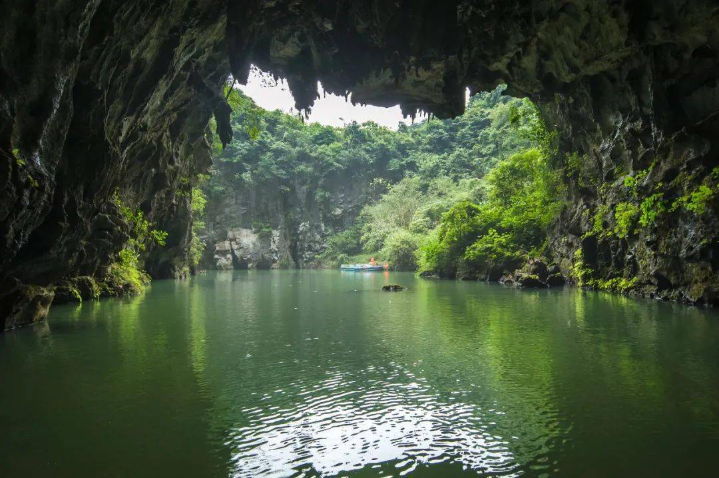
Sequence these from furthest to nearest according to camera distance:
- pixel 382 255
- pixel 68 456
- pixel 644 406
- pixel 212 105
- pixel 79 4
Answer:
pixel 382 255
pixel 212 105
pixel 79 4
pixel 644 406
pixel 68 456

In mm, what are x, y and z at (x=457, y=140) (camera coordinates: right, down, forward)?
(11816, -11896, 56906)

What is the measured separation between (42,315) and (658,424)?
40.8ft

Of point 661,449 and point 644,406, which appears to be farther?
point 644,406

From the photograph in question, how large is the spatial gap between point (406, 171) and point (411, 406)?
2057 inches

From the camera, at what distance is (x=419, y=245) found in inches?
1570

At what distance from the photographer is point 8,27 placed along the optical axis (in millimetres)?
6512

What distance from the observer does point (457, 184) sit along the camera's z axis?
5062cm

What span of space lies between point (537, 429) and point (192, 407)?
3589mm

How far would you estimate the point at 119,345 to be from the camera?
8445mm

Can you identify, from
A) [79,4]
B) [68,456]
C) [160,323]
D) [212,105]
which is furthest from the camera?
[212,105]

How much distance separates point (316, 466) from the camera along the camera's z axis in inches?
149

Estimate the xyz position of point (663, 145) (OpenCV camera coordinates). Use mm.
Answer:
(9012, -2774, 14023)

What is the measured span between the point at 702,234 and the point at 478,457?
1146 cm

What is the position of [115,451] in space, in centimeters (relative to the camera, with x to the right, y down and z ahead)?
(-208, 181, 404)

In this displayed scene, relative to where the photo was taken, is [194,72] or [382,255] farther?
[382,255]

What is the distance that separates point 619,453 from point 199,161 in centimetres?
2732

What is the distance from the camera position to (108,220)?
50.2 ft

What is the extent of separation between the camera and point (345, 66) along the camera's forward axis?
50.0 feet

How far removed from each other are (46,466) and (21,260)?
772cm

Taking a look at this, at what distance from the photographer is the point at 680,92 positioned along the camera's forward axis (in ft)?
42.7

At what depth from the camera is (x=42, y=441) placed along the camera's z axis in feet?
14.0

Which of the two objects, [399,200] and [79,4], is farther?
[399,200]
